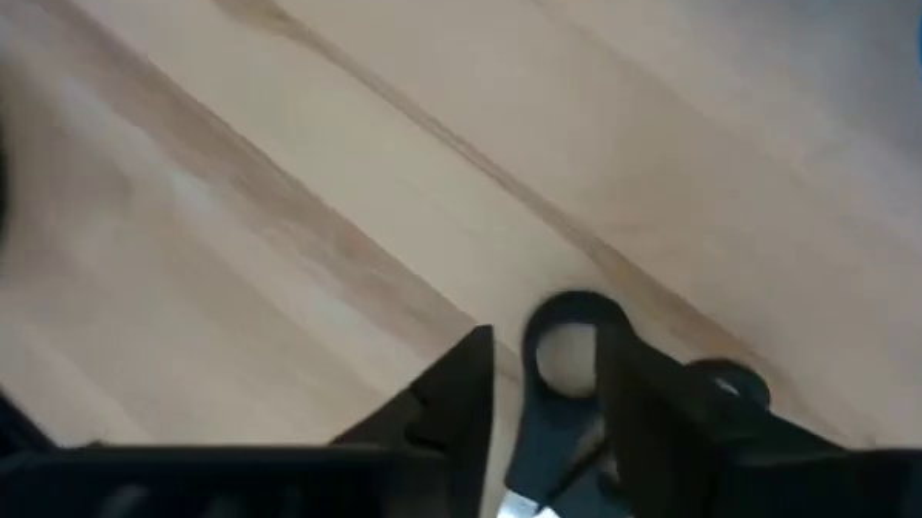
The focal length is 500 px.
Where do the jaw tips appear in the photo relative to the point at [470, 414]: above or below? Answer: above
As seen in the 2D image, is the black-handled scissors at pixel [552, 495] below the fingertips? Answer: yes
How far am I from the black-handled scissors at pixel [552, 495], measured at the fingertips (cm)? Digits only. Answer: 7.2
